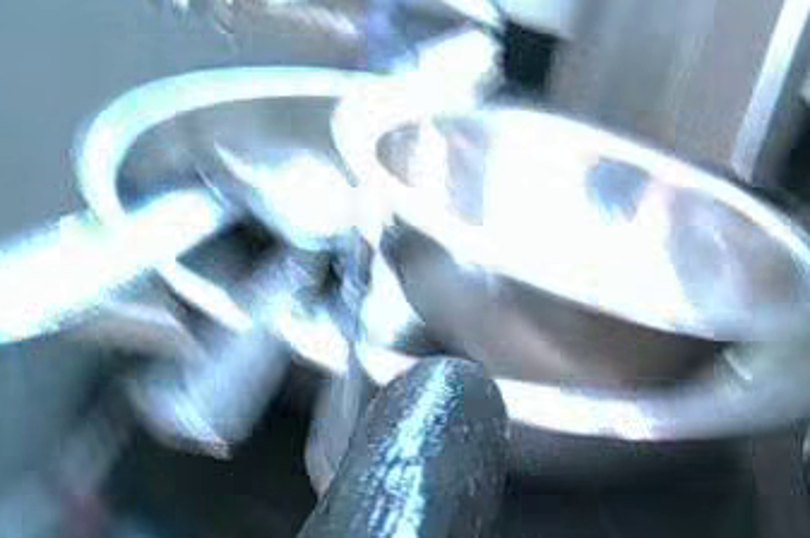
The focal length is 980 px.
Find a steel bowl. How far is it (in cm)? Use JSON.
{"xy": [561, 248], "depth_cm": 25.9}
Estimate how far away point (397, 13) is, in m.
0.57
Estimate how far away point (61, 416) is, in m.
0.17
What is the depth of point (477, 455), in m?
0.08
